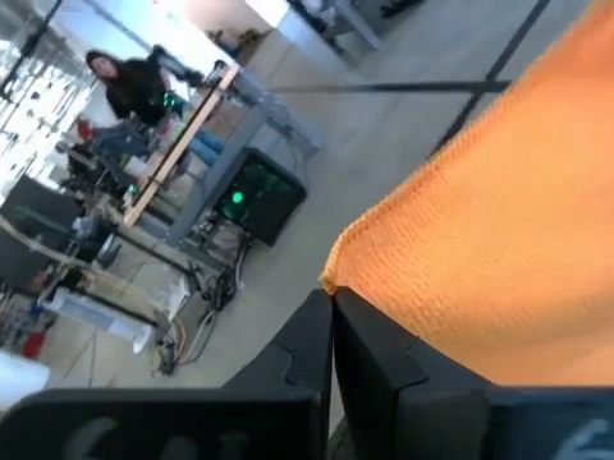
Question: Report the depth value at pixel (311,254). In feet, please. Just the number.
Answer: 7.7

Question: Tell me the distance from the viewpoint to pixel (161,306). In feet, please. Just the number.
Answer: 10.5

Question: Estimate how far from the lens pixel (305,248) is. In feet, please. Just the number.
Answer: 8.0

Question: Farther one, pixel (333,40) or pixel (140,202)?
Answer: pixel (333,40)

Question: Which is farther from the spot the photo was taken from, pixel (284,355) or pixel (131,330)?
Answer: pixel (131,330)

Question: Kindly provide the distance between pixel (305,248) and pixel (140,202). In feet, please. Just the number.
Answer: 3.5

